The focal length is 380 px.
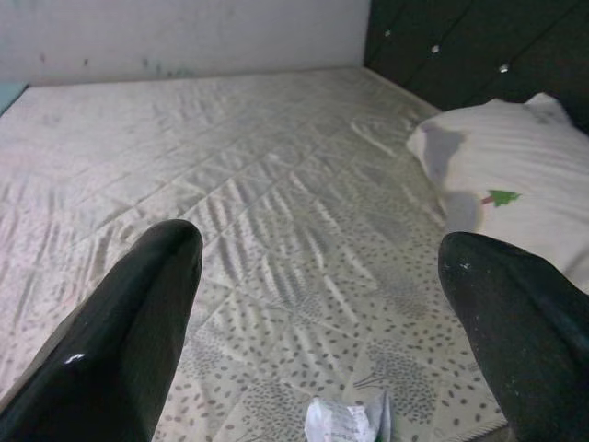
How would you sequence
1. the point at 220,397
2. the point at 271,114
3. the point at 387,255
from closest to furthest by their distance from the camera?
the point at 220,397 → the point at 387,255 → the point at 271,114

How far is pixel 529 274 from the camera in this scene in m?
0.072

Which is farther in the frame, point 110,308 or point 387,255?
point 387,255

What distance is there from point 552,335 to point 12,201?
84.2 cm

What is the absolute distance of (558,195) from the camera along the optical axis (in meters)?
0.509

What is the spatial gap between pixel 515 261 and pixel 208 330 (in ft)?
1.479

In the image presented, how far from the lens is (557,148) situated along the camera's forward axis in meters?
0.592

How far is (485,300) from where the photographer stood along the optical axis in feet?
0.267

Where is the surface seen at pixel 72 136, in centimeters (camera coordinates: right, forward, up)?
(-54.7, 89.6, 20.3)

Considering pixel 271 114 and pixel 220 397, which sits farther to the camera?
pixel 271 114

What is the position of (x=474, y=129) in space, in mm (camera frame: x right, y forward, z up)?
(330, 704, 173)

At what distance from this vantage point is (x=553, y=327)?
62mm

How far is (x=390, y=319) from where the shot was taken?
1.649ft

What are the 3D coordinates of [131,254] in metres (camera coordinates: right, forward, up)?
(-0.035, 0.078, -0.007)

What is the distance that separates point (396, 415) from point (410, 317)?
0.141 meters

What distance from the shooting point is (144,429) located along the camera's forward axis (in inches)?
2.79

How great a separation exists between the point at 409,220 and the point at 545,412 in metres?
0.647

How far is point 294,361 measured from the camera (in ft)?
1.466

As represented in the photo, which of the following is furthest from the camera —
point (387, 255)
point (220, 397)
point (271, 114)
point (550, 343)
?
point (271, 114)

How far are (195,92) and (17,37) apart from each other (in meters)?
0.532

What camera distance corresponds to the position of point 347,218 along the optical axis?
2.246 ft

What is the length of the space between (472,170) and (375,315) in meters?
0.296

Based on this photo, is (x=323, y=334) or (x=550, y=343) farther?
(x=323, y=334)
